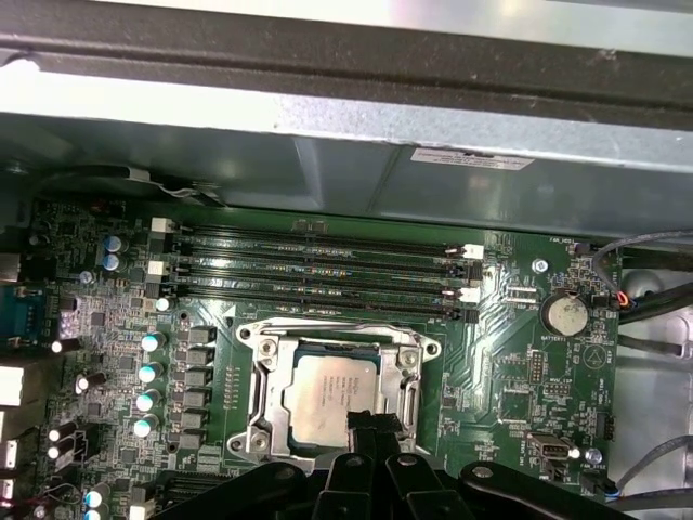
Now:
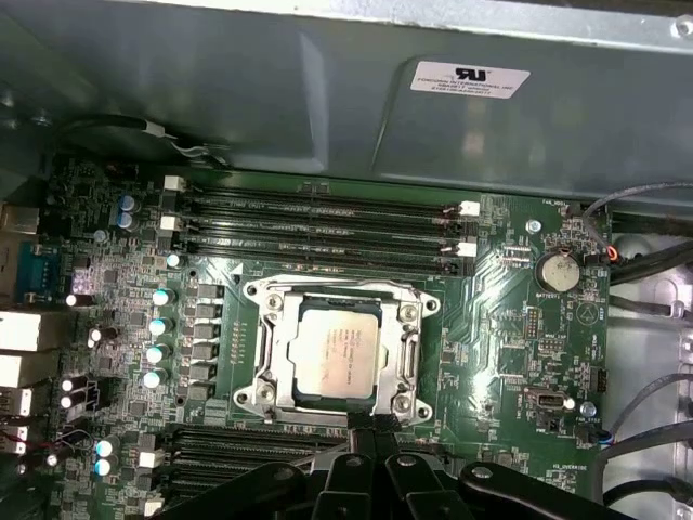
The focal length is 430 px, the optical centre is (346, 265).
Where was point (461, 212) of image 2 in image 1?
[464, 255]
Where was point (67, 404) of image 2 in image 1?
[55, 455]
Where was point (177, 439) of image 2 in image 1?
[168, 489]
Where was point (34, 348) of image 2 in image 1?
[17, 402]
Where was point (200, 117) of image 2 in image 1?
[186, 167]
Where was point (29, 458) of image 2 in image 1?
[16, 510]
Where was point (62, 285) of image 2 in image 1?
[48, 328]
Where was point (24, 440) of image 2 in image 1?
[9, 497]
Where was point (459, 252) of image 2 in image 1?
[462, 298]
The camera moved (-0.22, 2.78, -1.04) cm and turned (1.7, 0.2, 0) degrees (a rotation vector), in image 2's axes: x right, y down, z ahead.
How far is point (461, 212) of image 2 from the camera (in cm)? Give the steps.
Match in image 1: (464, 255)
Lens distortion: small
Corrected for the turn = (464, 255) rotated by (-1.7, -0.2, 0) degrees = (462, 268)
Shift in y = 268 − 212 = 56 px
Pixels from centre = 268 − 265 = 3 px
Depth = (focal length × move down − pixels from centre × move ahead) / shift = (430 × 2.78 − 3 × (-1.04)) / 56 = (1195.4 − (-3.12)) / 56 = 1198.52 / 56 = 21.4 cm
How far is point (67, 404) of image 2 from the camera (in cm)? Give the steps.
Match in image 1: (55, 455)
Lens distortion: small
Corrected for the turn = (55, 455) rotated by (-1.7, -0.2, 0) degrees = (49, 471)
Shift in y = 471 − 404 = 67 px
Pixels from centre = 471 − 265 = 206 px
Depth = (focal length × move down − pixels from centre × move ahead) / shift = (430 × 2.78 − 206 × (-1.04)) / 67 = (1195.4 − (-214.24)) / 67 = 1409.64 / 67 = 21.0 cm
